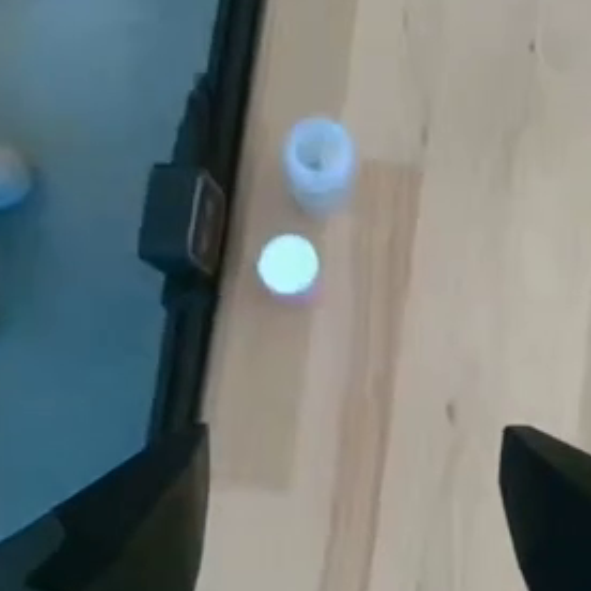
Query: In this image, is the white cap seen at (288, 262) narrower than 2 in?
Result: Yes
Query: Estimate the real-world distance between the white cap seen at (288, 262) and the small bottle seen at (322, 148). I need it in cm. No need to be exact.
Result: roughly 5 cm
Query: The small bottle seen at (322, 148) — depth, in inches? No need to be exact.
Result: The small bottle seen at (322, 148) sits about 12 in away.
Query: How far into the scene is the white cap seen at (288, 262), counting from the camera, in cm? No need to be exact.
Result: Approximately 30 cm.
